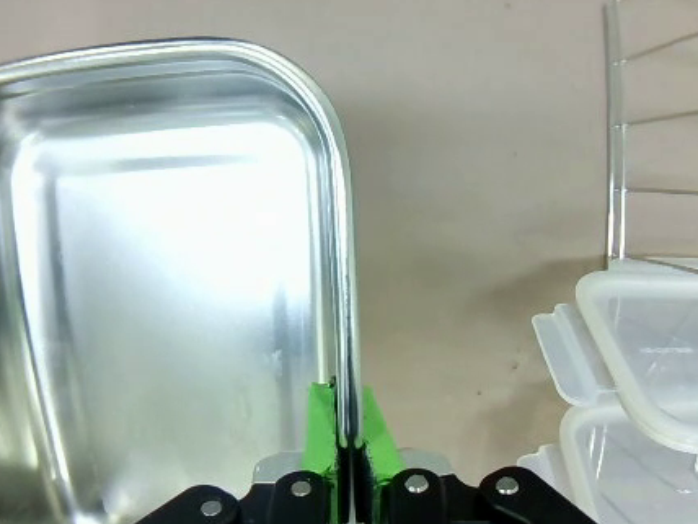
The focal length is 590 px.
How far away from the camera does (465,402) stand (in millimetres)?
338

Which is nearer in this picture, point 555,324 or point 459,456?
point 555,324

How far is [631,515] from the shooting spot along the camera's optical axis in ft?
1.099

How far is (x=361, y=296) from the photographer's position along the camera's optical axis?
33.0 centimetres

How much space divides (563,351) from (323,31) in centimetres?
20.9

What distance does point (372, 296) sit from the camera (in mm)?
330

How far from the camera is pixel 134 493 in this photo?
1.046ft

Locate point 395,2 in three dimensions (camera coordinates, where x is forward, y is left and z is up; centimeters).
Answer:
(30.8, -2.8, 14.4)

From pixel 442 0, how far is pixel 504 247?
0.469 feet

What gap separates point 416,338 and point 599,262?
0.116m

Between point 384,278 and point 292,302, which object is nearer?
point 292,302

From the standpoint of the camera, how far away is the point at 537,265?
32.6 centimetres

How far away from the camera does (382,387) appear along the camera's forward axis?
13.27 inches

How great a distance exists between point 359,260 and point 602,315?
134 mm

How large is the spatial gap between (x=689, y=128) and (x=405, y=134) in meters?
0.177

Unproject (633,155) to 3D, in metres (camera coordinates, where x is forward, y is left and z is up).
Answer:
(0.316, -0.168, 0.061)

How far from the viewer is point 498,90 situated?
12.35 inches

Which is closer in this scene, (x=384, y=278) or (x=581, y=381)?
(x=581, y=381)

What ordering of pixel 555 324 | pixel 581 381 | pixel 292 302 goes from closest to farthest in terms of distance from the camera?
pixel 581 381 < pixel 555 324 < pixel 292 302

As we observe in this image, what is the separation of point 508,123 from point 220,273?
0.577ft

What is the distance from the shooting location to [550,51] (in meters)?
0.310

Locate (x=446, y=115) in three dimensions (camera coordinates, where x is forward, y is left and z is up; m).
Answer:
(0.316, -0.054, 0.080)

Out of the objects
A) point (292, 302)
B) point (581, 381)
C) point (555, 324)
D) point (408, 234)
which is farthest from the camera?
point (408, 234)
